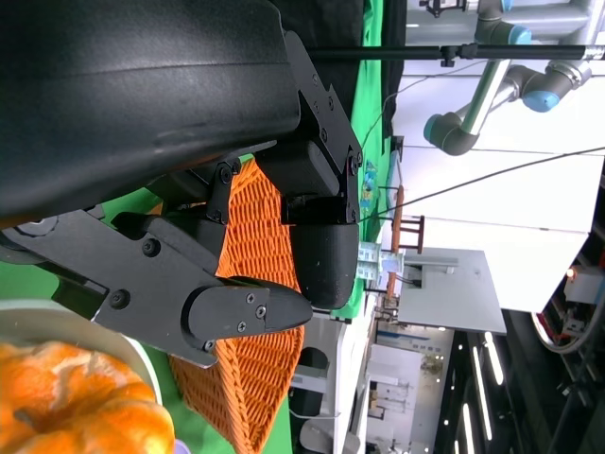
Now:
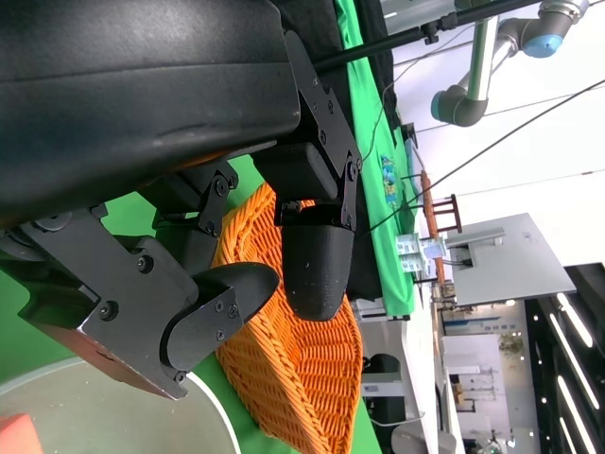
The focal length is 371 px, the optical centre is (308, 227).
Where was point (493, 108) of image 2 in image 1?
[481, 145]
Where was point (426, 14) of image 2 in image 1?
[445, 36]
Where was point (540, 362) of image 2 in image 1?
[452, 388]
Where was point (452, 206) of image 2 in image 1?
[418, 227]
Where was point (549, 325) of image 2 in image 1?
[470, 357]
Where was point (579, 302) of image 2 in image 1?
[501, 343]
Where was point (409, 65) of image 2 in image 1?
[417, 81]
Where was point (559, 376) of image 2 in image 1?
[465, 404]
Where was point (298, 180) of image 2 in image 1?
moved
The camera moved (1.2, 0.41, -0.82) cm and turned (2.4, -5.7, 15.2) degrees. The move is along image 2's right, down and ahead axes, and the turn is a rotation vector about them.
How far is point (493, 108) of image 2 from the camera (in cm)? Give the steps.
In image 1: (481, 145)
Lens distortion: small
Without the rotation = (481, 145) rotated by (-2.4, 5.7, -15.2) degrees = (498, 108)
Disparity in x = 498 - 493 = 5 px, too small to triangulate
Estimated depth ~ 183.6 cm
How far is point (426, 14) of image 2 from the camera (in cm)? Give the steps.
In image 1: (445, 36)
Lens distortion: small
Without the rotation = (445, 36) rotated by (-2.4, 5.7, -15.2) degrees = (430, 15)
Disparity in x = 430 - 426 = 4 px, too small to triangulate
Estimated depth ~ 141.2 cm
